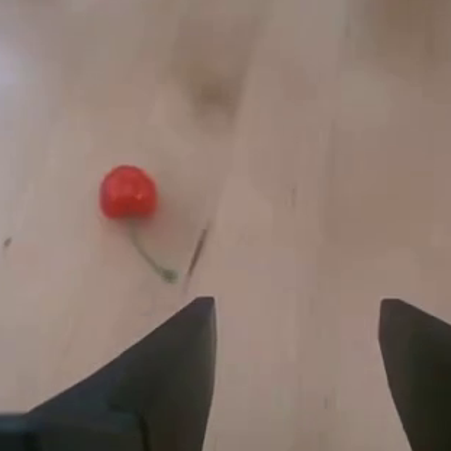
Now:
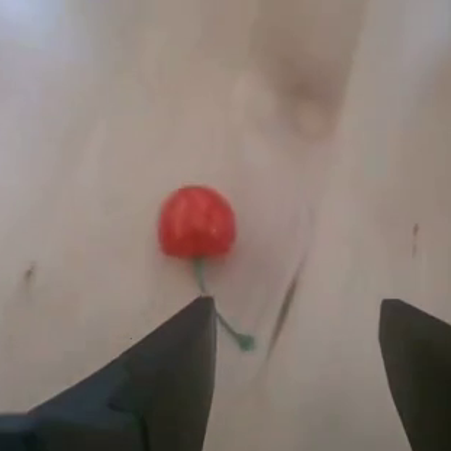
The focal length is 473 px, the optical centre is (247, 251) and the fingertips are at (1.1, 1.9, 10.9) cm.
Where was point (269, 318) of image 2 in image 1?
[185, 260]
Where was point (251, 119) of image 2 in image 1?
[170, 119]
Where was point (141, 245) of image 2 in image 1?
[87, 214]
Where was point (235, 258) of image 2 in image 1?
[159, 219]
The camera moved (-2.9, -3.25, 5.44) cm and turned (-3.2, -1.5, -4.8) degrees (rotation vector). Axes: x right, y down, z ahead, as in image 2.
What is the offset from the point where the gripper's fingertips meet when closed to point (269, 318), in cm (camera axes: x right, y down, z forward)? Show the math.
In image 1: (185, 260)
Lens distortion: small
Without the rotation = (185, 260) rotated by (3.2, 1.5, 4.8) degrees = (198, 229)
Disparity in y = 229 − 318 = -89 px
Pixels from centre = 229 − 251 = -22 px
Depth = (focal length × move down − pixels from centre × move ahead) / disparity = (473 × (-3.25) − (-22) × 5.44) / (-89) = (-1537.25 − (-119.68)) / (-89) = -1417.57 / (-89) = 15.9 cm
Right of the camera = (x − centre x) × depth / focal length = (269 − 247) × 15.9 / 473 = 0.7 cm
Down from the camera = (y − centre y) × depth / focal length = (318 − 251) × 15.9 / 473 = 2.3 cm
Offset = (right, down, depth) − fingertips = (0.7, 2.3, 15.9) − (1.1, 1.9, 10.9) = (-0.4, 0.4, 5.0) cm
Would the fingertips close on that exact spot? no
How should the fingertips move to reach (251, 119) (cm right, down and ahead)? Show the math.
In image 1: (170, 119)
Lens distortion: small
Without the rotation = (170, 119) rotated by (3.2, 1.5, 4.8) degrees = (194, 85)
Disparity in x = 194 − 251 = -57 px
Pixels from centre = 194 − 247 = -53 px
Depth = (focal length × move right − pixels from centre × move ahead) / disparity = (473 × (-2.9) − (-53) × 5.44) / (-57) = (-1371.7 − (-288.32)) / (-57) = -1083.38 / (-57) = 19.0 cm
Right of the camera = (x − centre x) × depth / focal length = (251 − 247) × 19.0 / 473 = 0.2 cm
Down from the camera = (y − centre y) × depth / focal length = (119 − 251) × 19.0 / 473 = -5.3 cm
Offset = (right, down, depth) − fingertips = (0.2, -5.3, 19.0) − (1.1, 1.9, 10.9) = (-0.9, -7.2, 8.1) cm
Would the fingertips close on that exact spot? no
